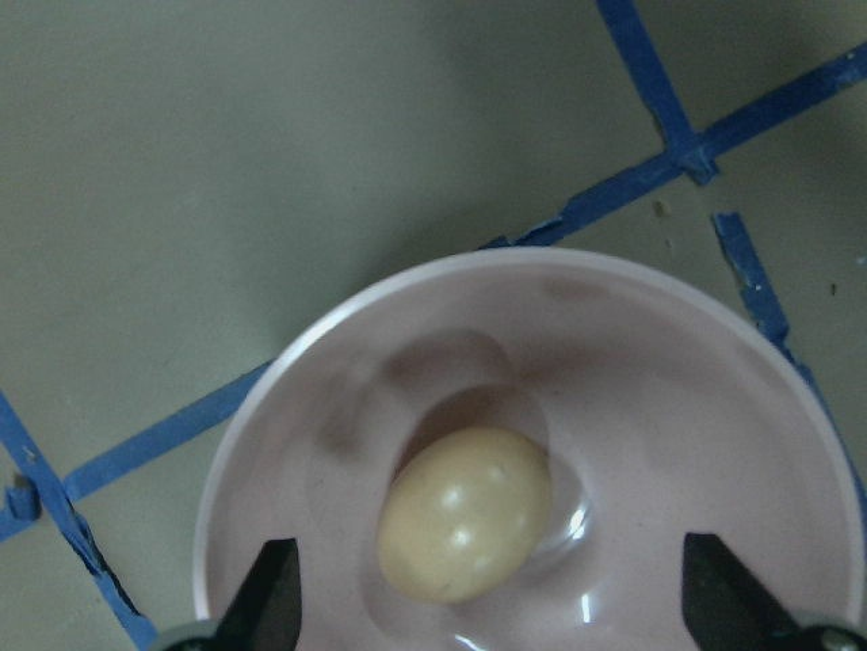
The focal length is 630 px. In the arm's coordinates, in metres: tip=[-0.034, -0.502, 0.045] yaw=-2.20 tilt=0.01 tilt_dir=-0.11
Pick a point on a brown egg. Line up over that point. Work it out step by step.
Brown egg: at (463, 513)
Where the gripper would land: (482, 531)
Gap right in the image ≈ -0.005 m
Gap up in the image ≈ 0.005 m
Image right, in the arm's axes = (cos(yaw), sin(yaw)) = (cos(-2.20), sin(-2.20)) = (-0.589, -0.808)
Image up, in the arm's axes = (-sin(yaw), cos(yaw)) = (0.808, -0.589)
Move = gap right × image right + gap up × image up = -0.005 × (-0.589, -0.808) + 0.005 × (0.808, -0.589) = (0.007, 0.001) m
Target = tip + move = (-0.034, -0.502) + (0.007, 0.001) = (-0.027, -0.501) m
Length of the move = √(0.007² + 0.001²) = 0.007 m
Lined up before moving (within 0.02 m)? 0.007 < 0.02, so yes
